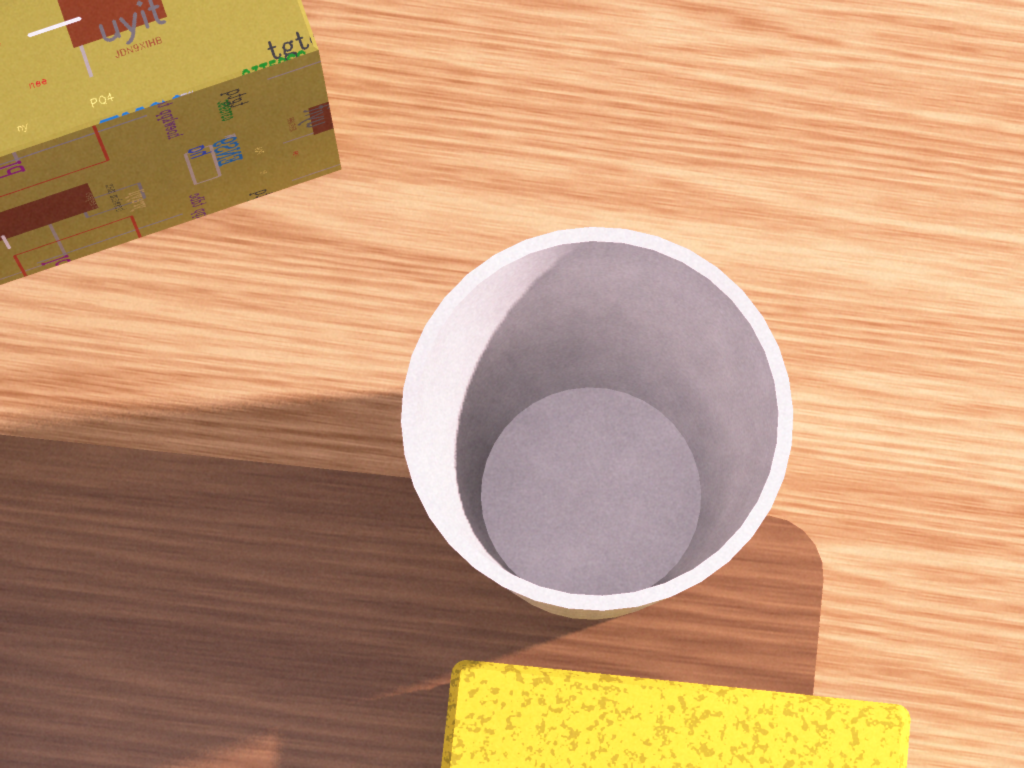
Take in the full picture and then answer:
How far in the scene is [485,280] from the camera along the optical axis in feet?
2.46

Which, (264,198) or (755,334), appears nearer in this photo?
(755,334)

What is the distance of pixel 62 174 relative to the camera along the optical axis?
78.0 cm

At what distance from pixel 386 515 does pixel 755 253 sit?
0.346ft

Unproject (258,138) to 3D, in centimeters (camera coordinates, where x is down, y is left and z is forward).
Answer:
(-5.4, 5.6, 80.3)

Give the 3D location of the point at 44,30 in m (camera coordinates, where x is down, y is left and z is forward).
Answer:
(-0.074, 0.098, 0.759)

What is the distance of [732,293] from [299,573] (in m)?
0.14

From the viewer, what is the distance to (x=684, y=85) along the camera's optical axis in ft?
2.80

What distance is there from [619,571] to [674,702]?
45mm

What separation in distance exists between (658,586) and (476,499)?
0.306ft

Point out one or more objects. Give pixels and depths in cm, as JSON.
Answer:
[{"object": "cup", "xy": [597, 420], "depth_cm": 83.1}]

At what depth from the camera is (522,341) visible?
794 mm

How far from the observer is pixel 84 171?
783 millimetres

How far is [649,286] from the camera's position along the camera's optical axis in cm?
77.0

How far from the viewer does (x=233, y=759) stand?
2.687ft

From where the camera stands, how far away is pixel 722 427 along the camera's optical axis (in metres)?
0.80

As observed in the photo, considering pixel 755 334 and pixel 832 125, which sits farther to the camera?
pixel 832 125
